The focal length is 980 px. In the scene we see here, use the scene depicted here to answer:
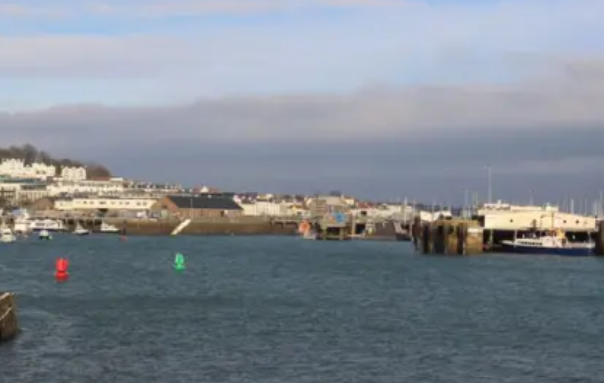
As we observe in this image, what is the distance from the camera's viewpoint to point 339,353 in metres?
30.9

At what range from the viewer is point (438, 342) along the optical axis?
33.8 meters

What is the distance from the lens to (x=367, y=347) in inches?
1275

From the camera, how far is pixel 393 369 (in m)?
27.9

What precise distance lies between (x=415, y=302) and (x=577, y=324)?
412 inches

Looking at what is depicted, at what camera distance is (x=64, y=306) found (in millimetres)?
43586

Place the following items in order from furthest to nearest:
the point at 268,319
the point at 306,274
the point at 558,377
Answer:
1. the point at 306,274
2. the point at 268,319
3. the point at 558,377

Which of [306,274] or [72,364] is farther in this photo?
[306,274]

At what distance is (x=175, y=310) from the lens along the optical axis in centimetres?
4322

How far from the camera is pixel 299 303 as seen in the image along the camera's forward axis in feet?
157

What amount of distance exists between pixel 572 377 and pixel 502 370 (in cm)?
195

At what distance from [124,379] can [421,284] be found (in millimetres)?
39747

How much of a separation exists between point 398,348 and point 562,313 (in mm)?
15996

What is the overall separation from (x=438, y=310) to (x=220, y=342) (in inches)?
606

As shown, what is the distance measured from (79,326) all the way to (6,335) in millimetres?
5630

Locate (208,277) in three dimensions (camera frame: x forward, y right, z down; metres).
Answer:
(66.67, -6.35, 5.85)

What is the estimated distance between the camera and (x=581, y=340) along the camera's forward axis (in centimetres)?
3577

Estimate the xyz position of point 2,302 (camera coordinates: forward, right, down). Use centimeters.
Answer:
(3074, -947, 349)

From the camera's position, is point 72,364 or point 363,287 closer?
point 72,364

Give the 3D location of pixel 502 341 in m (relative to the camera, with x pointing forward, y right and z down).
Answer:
(34.58, 7.06, 5.28)

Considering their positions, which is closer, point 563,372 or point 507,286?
point 563,372

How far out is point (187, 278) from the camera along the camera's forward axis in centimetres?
6489

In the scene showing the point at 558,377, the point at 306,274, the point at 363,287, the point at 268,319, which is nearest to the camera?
the point at 558,377
